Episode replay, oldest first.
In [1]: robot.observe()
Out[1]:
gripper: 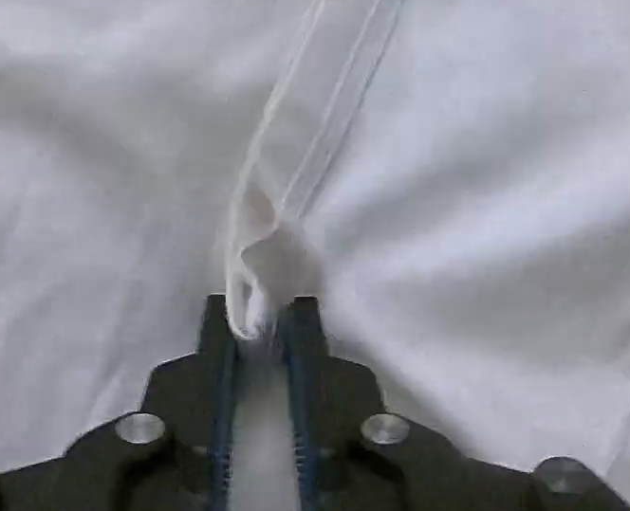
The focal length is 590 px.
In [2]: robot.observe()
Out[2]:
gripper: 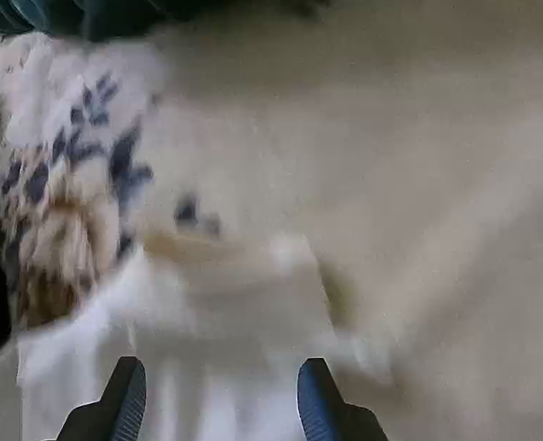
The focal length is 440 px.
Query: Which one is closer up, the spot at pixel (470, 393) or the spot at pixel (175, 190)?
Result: the spot at pixel (470, 393)
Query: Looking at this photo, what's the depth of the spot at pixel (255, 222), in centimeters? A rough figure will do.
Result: roughly 19 centimetres
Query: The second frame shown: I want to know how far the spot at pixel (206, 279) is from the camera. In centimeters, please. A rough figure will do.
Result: roughly 18 centimetres
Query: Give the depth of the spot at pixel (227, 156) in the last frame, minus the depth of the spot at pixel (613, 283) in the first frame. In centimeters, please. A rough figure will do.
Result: 9 centimetres
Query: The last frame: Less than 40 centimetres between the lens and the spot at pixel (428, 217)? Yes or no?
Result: yes
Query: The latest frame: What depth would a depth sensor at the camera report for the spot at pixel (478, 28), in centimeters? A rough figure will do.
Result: roughly 16 centimetres
